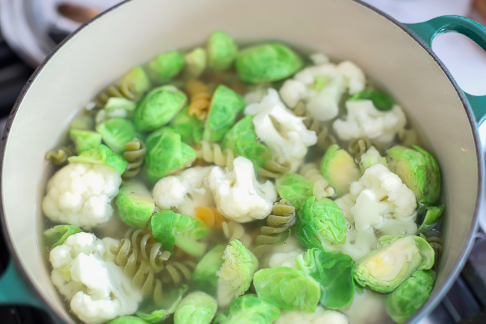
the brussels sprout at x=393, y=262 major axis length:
3.9 cm
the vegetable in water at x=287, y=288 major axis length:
3.2 cm
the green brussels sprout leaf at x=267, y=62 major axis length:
4.0 cm
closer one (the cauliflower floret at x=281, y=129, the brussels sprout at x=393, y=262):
the brussels sprout
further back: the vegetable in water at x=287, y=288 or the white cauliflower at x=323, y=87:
the white cauliflower
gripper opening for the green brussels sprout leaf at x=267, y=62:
2.3 cm
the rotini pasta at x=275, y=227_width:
1.2 cm
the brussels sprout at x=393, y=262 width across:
2.3 cm
